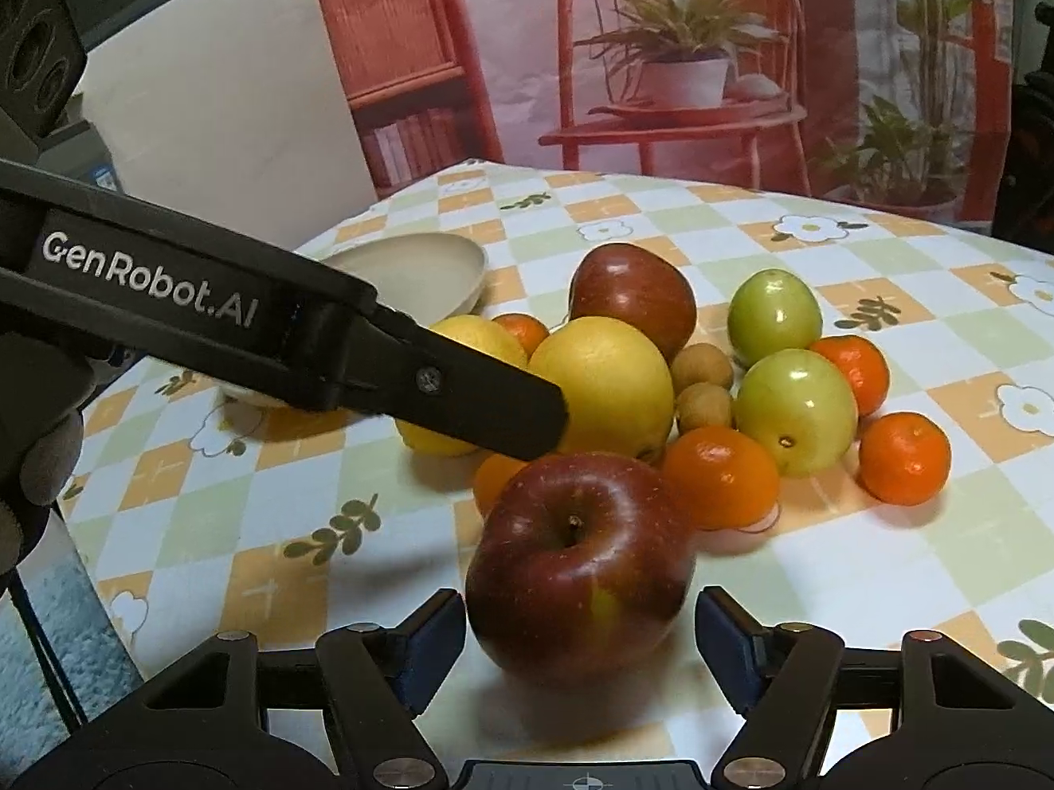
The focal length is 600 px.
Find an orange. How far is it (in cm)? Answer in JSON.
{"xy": [907, 454], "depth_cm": 19.4}
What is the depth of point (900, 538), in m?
0.195
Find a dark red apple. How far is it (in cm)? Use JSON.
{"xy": [583, 565], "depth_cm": 12.0}
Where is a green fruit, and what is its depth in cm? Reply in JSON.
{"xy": [796, 404], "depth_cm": 20.2}
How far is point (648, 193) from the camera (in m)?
0.491
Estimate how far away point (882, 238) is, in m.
0.377
